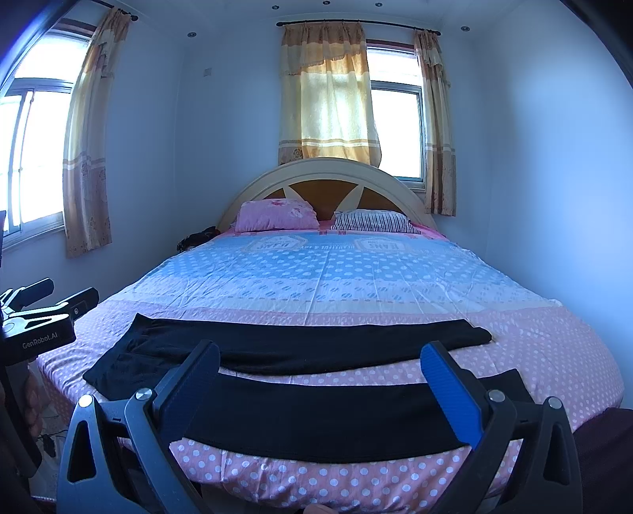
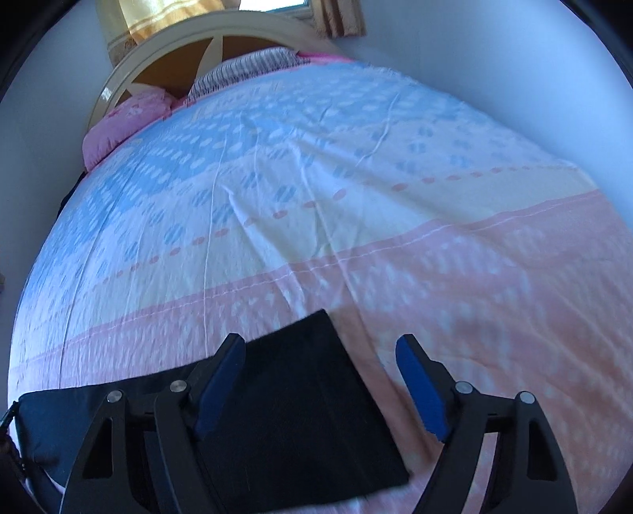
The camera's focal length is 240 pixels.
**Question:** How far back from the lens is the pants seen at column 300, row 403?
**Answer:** ~129 millimetres.

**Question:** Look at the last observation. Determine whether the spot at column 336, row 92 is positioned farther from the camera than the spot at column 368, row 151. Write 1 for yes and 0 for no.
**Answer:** 1

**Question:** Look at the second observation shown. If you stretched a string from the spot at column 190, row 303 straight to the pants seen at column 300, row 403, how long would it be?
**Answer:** ~125 millimetres.

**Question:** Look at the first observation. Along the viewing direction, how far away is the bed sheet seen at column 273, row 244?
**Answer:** ~1274 millimetres.

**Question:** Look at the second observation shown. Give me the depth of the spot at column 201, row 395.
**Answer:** ~63 millimetres.

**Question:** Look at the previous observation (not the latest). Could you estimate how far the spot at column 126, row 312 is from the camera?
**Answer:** ~565 millimetres.

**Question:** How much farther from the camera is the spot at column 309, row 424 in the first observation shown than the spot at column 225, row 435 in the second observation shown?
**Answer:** 164 millimetres.

